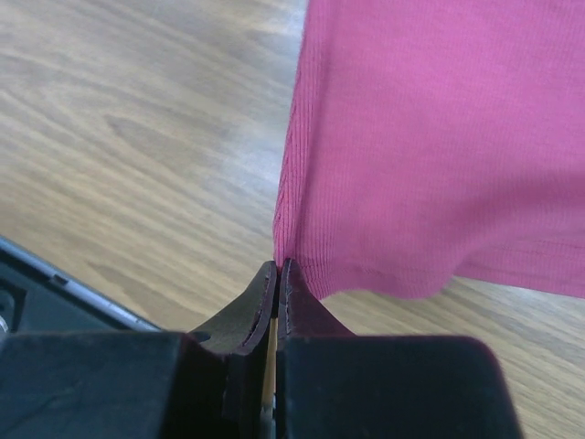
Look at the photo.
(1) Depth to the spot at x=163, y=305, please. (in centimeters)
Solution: 22.4 cm.
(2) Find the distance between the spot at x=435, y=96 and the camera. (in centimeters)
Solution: 14.9 cm.
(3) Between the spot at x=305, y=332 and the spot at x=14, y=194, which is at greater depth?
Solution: The spot at x=14, y=194.
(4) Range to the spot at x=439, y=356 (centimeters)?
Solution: 3.2 cm.
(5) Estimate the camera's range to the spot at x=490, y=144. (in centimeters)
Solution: 15.0 cm.
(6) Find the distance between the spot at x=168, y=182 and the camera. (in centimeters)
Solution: 19.7 cm.
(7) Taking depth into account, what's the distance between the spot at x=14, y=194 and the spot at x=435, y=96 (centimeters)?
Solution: 25.1 cm.
